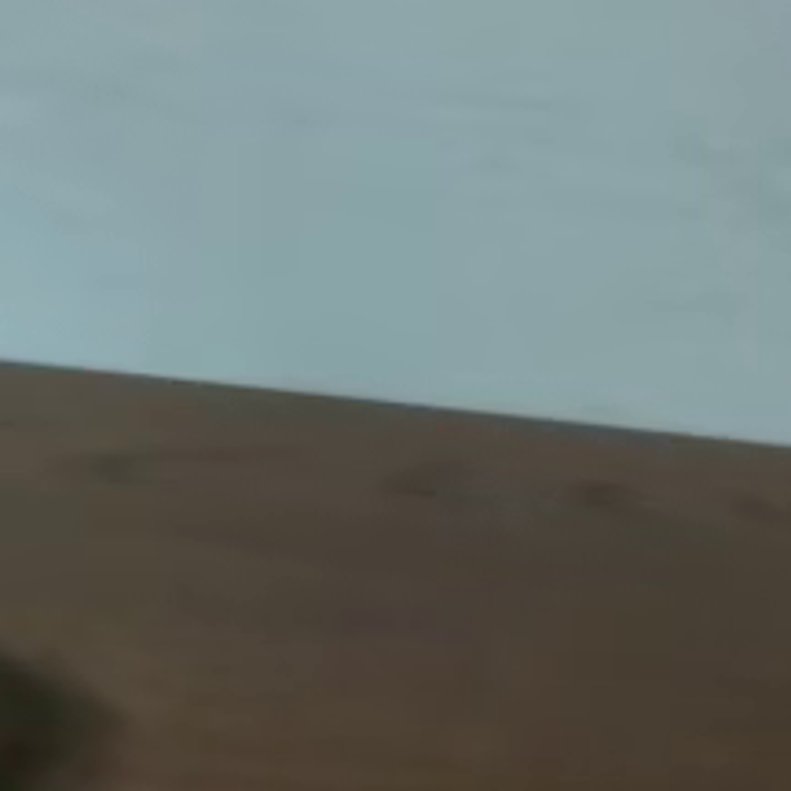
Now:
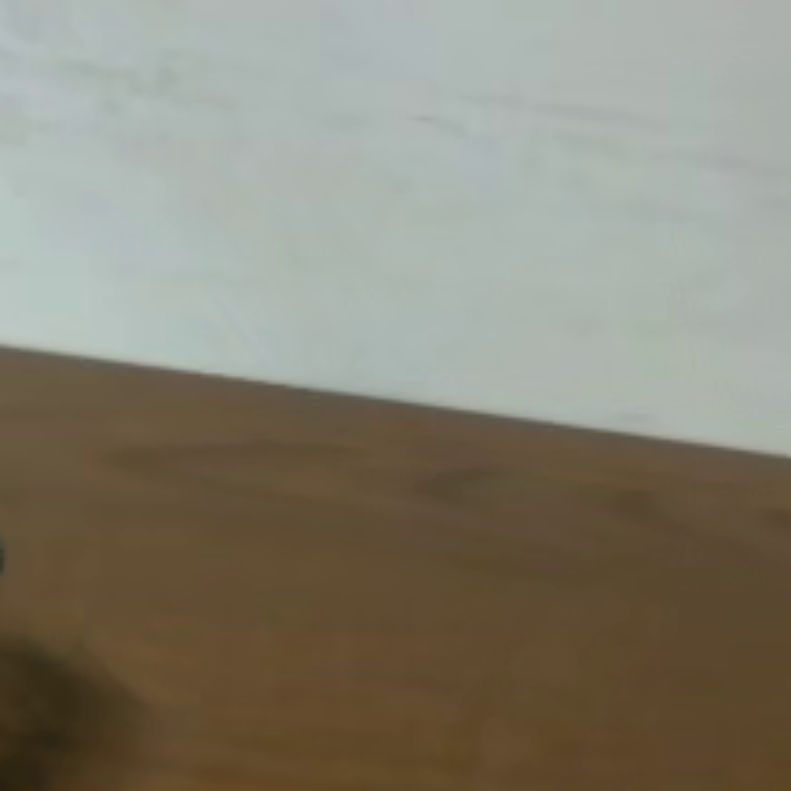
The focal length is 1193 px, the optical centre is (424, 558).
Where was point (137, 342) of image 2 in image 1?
[100, 348]
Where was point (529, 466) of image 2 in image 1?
[497, 461]
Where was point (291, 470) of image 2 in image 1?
[258, 472]
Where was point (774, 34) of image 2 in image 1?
[726, 23]
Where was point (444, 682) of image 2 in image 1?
[417, 680]
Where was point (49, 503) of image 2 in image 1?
[15, 513]
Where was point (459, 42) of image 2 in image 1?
[413, 38]
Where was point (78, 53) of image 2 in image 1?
[30, 59]
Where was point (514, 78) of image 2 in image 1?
[469, 73]
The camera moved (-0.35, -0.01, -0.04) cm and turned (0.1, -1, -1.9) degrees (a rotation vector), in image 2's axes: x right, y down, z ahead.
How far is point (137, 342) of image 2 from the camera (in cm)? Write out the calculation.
In image 1: (100, 348)
Lens distortion: small
With the camera's turn undone = (100, 348) rotated by (-0.1, 1, 1.9) degrees = (129, 341)
Shift in x = 129 - 137 = -8 px, too small to triangulate
Depth ≈ 58.7 cm
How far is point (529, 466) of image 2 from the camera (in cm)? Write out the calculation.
In image 1: (497, 461)
Lens distortion: small
With the camera's turn undone = (497, 461) rotated by (-0.1, 1, 1.9) degrees = (521, 466)
Shift in x = 521 - 529 = -8 px, too small to triangulate
Depth ≈ 57.3 cm
